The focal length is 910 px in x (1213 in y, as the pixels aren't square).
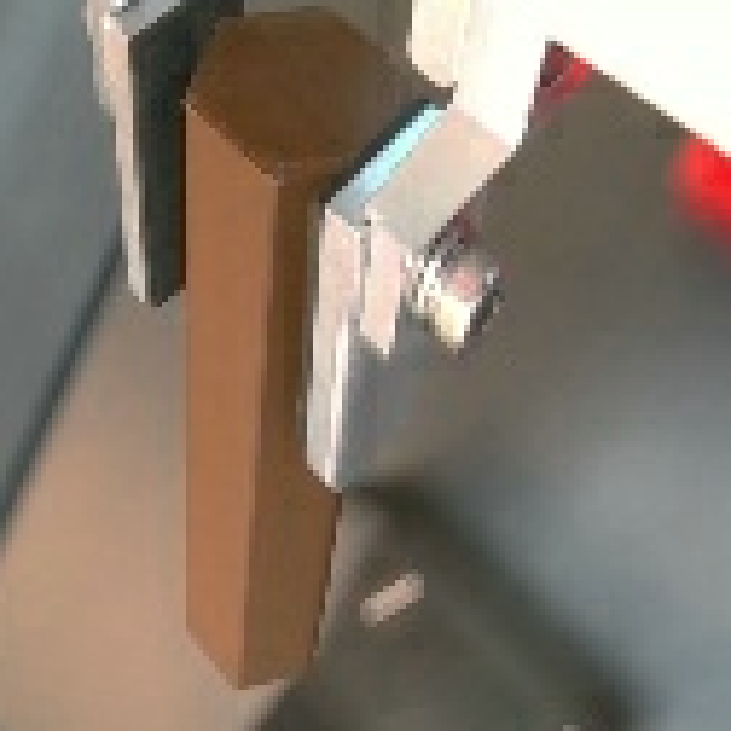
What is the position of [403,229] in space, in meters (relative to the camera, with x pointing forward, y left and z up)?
(0.112, -0.004, 0.012)

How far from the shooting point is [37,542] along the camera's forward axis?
0.451 metres

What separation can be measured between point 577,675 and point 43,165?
288mm

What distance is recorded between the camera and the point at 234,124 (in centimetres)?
12.6

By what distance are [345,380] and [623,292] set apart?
26.3 centimetres

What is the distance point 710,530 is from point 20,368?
0.314m

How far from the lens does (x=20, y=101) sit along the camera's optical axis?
16.13 inches

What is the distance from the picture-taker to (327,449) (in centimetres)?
13.7

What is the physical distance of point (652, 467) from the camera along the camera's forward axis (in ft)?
1.190

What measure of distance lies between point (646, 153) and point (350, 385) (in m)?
0.272

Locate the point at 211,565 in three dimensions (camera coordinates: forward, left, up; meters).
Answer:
(0.170, 0.029, -0.029)

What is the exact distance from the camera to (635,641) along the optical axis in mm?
359

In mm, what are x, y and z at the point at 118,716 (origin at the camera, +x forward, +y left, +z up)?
(429, 122, -131)

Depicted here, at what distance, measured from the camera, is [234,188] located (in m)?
0.126

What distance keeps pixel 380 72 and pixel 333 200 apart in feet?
0.077

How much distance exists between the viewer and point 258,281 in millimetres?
130

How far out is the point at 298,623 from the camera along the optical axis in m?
0.183

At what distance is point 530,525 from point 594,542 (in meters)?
0.024
